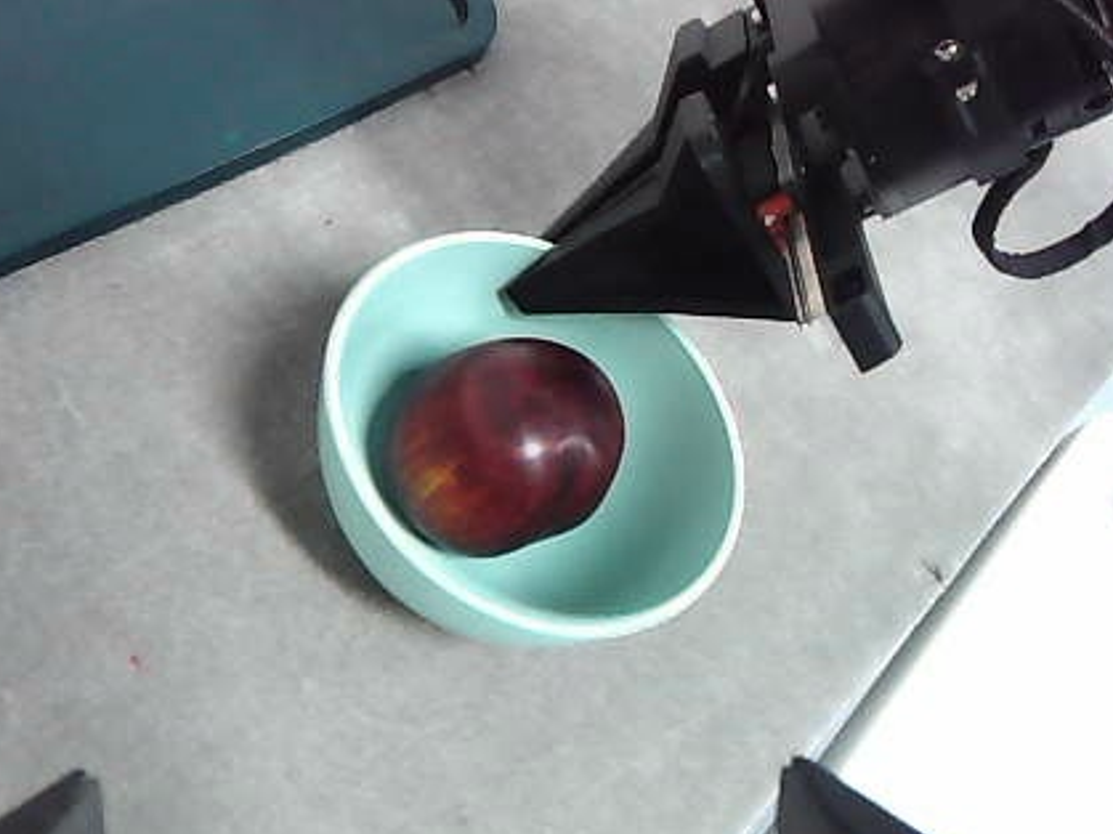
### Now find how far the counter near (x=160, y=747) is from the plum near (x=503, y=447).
Just about 4.5 in.

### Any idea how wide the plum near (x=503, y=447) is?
Best guess: 2.6 in.

